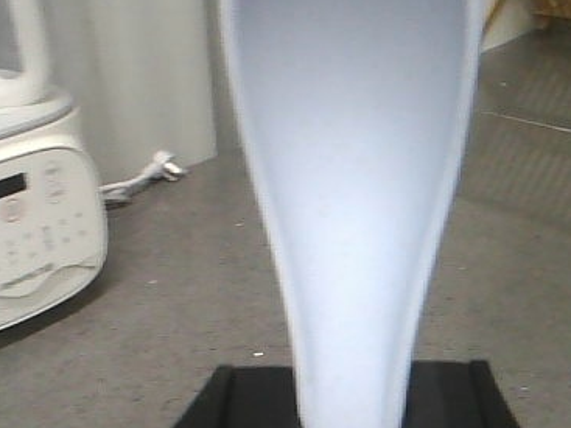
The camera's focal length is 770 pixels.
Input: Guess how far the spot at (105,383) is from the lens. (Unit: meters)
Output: Around 0.583 m
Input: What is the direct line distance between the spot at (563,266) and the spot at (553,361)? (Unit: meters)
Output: Around 0.152 m
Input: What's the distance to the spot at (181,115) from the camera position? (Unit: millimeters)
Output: Around 931 mm
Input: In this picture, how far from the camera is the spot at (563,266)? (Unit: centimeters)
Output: Around 70.9 cm
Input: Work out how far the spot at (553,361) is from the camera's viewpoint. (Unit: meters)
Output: Around 0.584 m
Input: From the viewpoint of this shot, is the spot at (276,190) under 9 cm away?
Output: No
